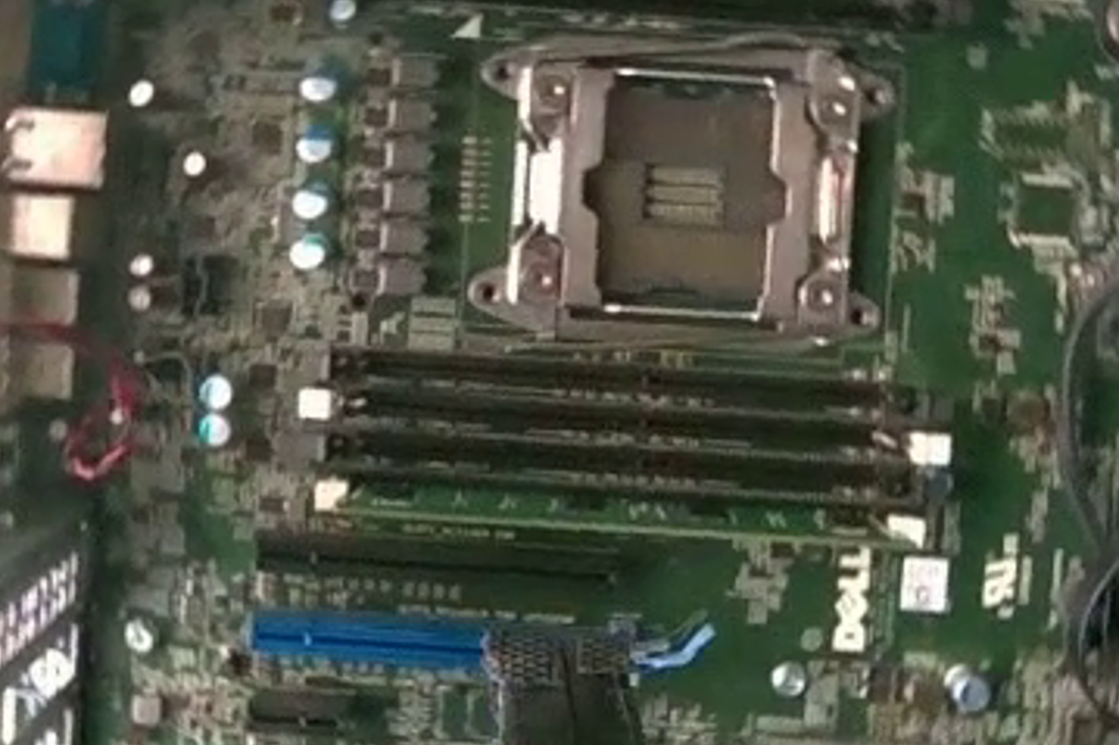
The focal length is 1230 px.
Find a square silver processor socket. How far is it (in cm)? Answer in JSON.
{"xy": [687, 169], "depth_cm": 31.3}
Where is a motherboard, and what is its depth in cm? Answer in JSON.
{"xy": [612, 213], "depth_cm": 31.2}
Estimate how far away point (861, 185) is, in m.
0.32
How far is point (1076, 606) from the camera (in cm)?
29.6
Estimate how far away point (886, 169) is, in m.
0.32
